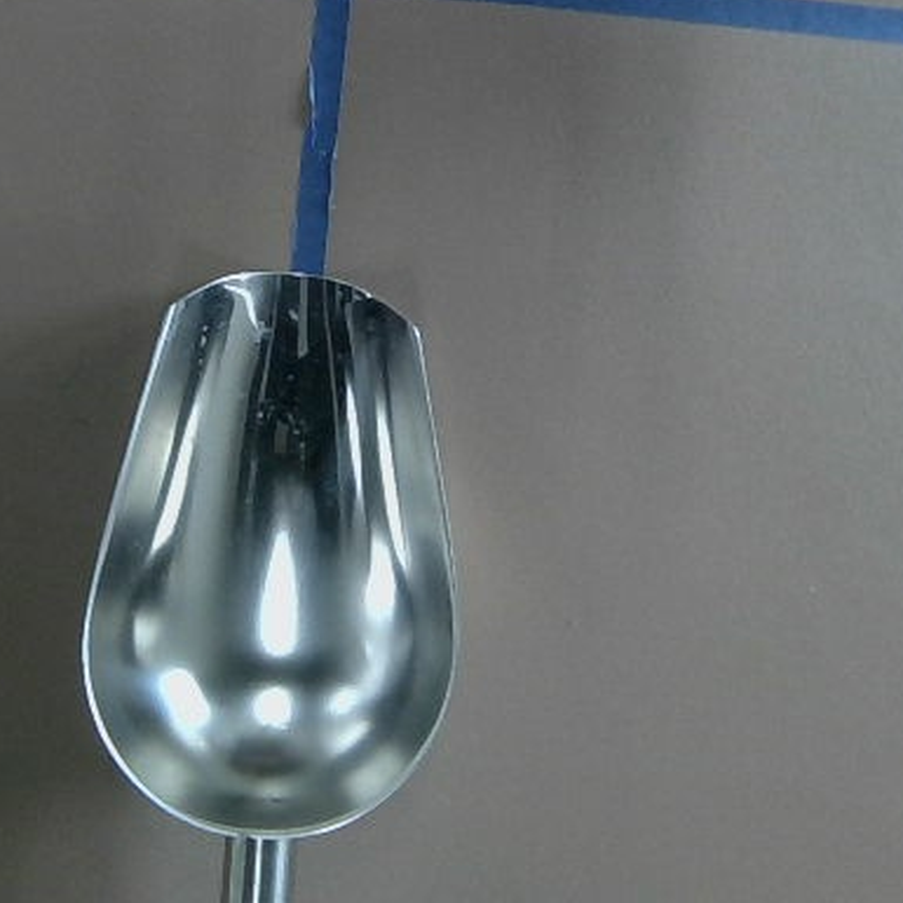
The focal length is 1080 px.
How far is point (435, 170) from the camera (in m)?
0.320
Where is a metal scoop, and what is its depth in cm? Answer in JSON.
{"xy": [268, 639], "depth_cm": 29.5}
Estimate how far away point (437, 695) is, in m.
0.293
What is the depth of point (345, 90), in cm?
31.8
